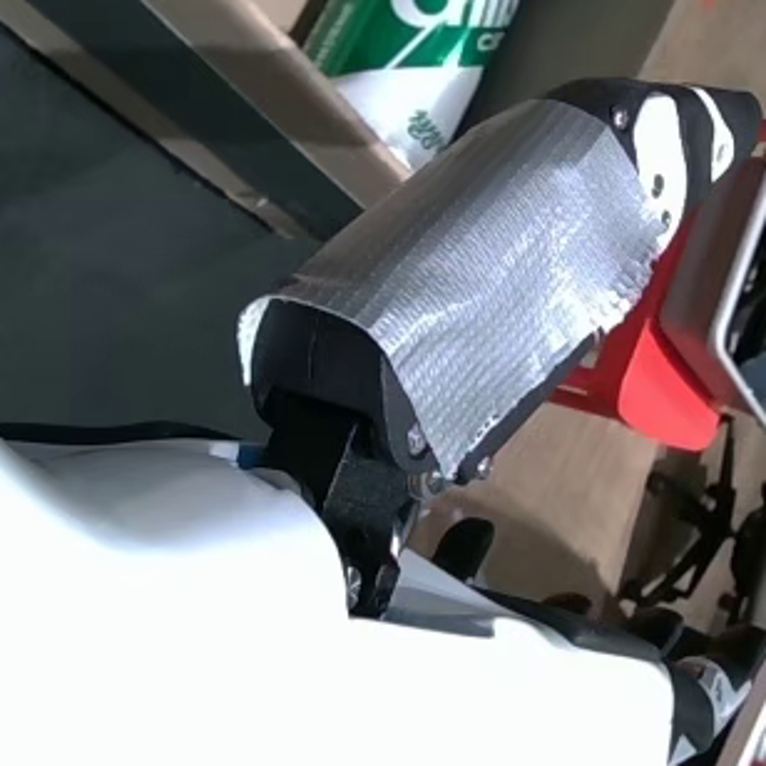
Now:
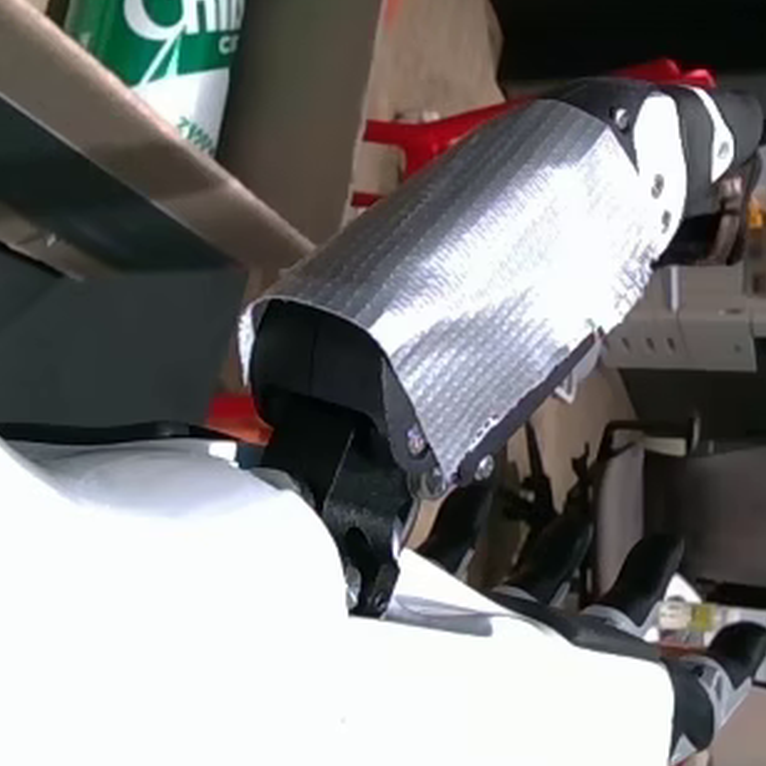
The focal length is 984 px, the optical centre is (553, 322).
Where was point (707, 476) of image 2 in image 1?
out of view
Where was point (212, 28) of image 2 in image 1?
[475, 23]
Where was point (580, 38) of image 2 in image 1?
out of view
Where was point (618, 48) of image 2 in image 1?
out of view
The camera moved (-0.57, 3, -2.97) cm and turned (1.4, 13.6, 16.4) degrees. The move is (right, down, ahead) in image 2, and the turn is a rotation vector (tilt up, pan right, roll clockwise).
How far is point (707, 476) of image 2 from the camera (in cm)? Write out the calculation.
In image 1: out of view, so can't triangulate
Depth ~ 296.1 cm
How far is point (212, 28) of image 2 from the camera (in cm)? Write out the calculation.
In image 1: (475, 23)
Lens distortion: small
With the camera's turn undone = (475, 23) rotated by (-1.4, -13.6, -16.4) degrees = (151, 102)
Disparity in y = 102 - 28 = 74 px
Pixels from centre = 102 - 322 = -220 px
Depth = (focal length * move down - pixels from centre * move ahead) / disparity = (984 * 3 - (-220) * (-2.97)) / 74 = (2952 - 653.4) / 74 = 2298.6 / 74 = 31.1 cm
